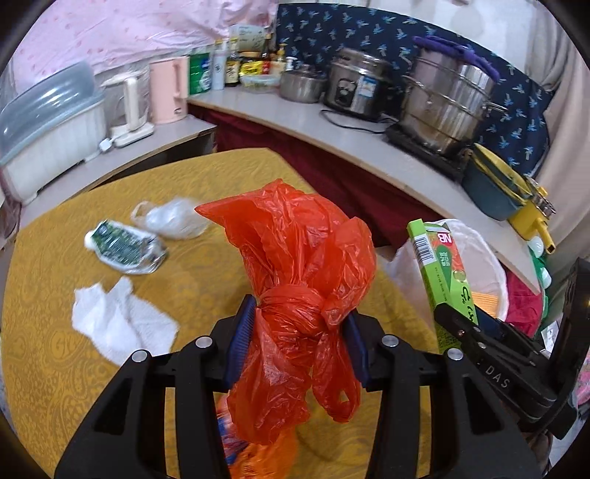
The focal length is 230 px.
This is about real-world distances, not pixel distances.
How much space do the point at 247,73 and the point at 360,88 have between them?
1.756 feet

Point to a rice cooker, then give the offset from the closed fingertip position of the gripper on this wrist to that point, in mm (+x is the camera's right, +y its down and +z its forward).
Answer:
(357, 85), offset (213, -564, 499)

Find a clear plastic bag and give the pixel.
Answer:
(173, 220)

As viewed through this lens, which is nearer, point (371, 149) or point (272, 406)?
point (272, 406)

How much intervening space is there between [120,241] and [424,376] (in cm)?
34.8

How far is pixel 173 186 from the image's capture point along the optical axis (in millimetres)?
362

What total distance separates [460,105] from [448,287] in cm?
55.4

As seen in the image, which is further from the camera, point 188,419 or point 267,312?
point 267,312

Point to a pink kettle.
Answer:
[170,88]

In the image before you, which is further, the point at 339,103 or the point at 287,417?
the point at 339,103

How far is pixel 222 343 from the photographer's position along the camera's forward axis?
0.077 metres

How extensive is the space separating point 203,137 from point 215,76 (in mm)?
374

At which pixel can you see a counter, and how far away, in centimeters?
(331, 128), 59.1 centimeters

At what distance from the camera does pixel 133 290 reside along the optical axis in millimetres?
222

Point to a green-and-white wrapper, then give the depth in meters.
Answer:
(122, 247), 0.243 meters

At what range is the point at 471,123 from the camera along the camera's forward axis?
1.453 feet

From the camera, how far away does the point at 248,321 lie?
9.9 centimetres

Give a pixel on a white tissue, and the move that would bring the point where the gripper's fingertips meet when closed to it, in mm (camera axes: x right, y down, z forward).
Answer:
(118,324), offset (-198, 61, 51)

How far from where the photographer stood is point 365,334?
0.084 metres

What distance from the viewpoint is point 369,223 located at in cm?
68.3

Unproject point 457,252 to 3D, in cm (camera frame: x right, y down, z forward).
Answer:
(17.1, 1.4, 19.6)

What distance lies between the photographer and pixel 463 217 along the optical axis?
1.376 ft

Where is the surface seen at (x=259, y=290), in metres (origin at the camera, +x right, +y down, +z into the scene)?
(-0.022, 0.031, 0.134)
